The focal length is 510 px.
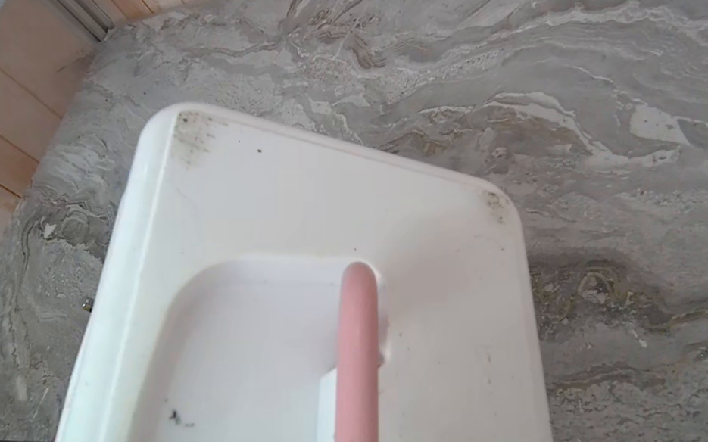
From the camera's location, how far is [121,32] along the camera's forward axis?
0.729 metres

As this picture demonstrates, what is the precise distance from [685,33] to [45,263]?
599mm

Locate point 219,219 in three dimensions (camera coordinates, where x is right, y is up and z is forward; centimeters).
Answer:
(-3.6, 0.0, 13.5)

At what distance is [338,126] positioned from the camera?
0.432m

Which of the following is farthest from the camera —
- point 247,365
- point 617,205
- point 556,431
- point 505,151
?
point 505,151

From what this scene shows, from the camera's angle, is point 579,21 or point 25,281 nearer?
point 579,21

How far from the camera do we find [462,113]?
378 millimetres

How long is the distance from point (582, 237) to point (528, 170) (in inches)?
2.25

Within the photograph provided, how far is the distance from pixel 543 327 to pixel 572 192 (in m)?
0.081

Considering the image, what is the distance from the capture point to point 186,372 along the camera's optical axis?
11.8 cm

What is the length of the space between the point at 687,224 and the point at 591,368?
0.088 metres

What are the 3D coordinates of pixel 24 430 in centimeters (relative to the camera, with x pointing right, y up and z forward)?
(-29.5, -17.6, 42.9)

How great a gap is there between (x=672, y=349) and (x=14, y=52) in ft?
2.711

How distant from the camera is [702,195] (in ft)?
0.906

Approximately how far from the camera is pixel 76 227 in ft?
1.796

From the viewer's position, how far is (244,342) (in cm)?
12.7

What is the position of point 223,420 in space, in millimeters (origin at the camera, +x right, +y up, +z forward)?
(-32, -46, 120)

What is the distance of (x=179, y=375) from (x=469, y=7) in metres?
0.391

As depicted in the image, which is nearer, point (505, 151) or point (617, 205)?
point (617, 205)

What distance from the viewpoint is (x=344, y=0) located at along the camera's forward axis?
0.513 meters

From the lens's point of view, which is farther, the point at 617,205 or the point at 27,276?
the point at 27,276

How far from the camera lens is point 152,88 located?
612 mm

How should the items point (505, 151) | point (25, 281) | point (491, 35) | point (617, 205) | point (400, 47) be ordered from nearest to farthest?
point (617, 205) < point (505, 151) < point (491, 35) < point (400, 47) < point (25, 281)
